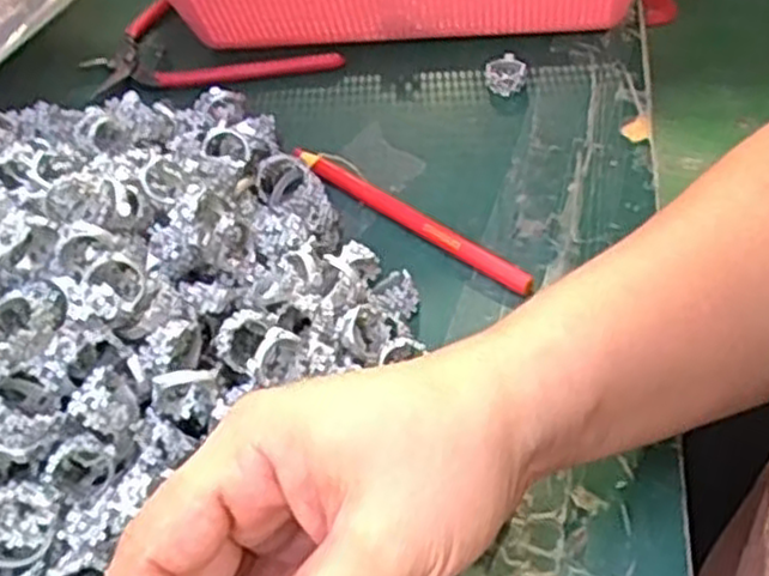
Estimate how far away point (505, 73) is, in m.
0.453
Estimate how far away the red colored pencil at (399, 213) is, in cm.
39.8
